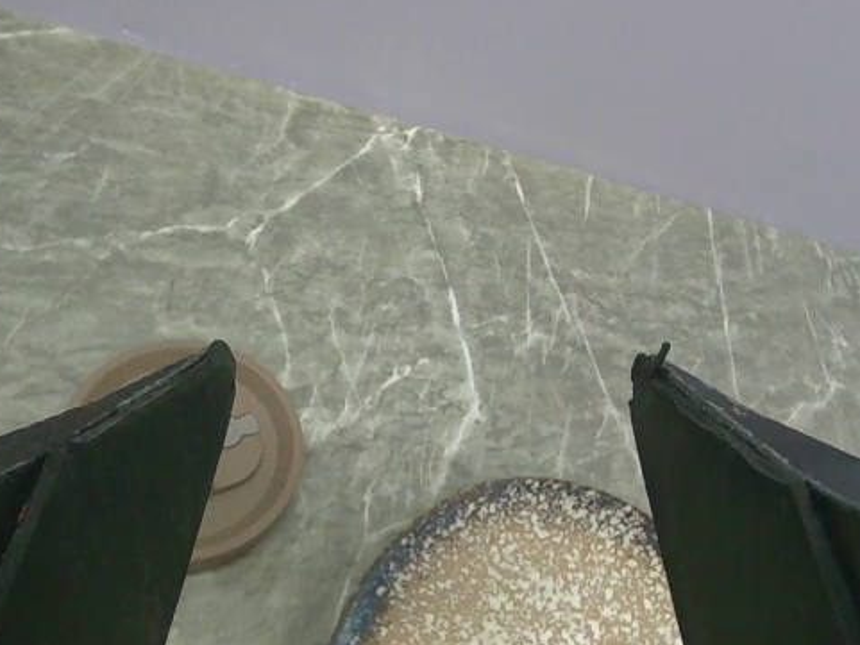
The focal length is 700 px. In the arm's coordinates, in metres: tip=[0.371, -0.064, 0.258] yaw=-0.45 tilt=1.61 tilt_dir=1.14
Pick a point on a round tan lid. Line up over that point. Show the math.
Round tan lid: pixel (263, 456)
Going straight down, the gripper lands at: (215, 642)
Error right in the image ≈ 0.001 m
Error up in the image ≈ 0.086 m
Image right, in the arm's axes = (cos(yaw), sin(yaw)) = (cos(-0.45), sin(-0.45)) = (0.900, -0.435)
Image up, in the arm's axes = (-sin(yaw), cos(yaw)) = (0.435, 0.900)
Move = error right · image right + error up · image up = 0.001 · (0.900, -0.435) + 0.086 · (0.435, 0.900) = (0.038, 0.077) m
New position = tip + move = (0.371, -0.064) + (0.038, 0.077) = (0.409, 0.013) m
Length of the move = √(0.038² + 0.077²) = 0.086 m
Already lined up (within 0.02 m)? 0.086 ≥ 0.02, so no
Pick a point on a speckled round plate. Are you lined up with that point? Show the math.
Speckled round plate: pixel (521, 595)
Going straight down, the gripper lands at: (215, 642)
Error right in the image ≈ 0.154 m
Error up in the image ≈ 0.041 m
Image right, in the arm's axes = (cos(yaw), sin(yaw)) = (cos(-0.45), sin(-0.45)) = (0.900, -0.435)
Image up, in the arm's axes = (-sin(yaw), cos(yaw)) = (0.435, 0.900)
Move = error right · image right + error up · image up = 0.154 · (0.900, -0.435) + 0.041 · (0.435, 0.900) = (0.156, -0.030) m
New position = tip + move = (0.371, -0.064) + (0.156, -0.030) = (0.527, -0.094) m
Length of the move = √(0.156² + (-0.030)²) = 0.159 m
Lined up (within 0.02 m)? 0.159 ≥ 0.02, so no
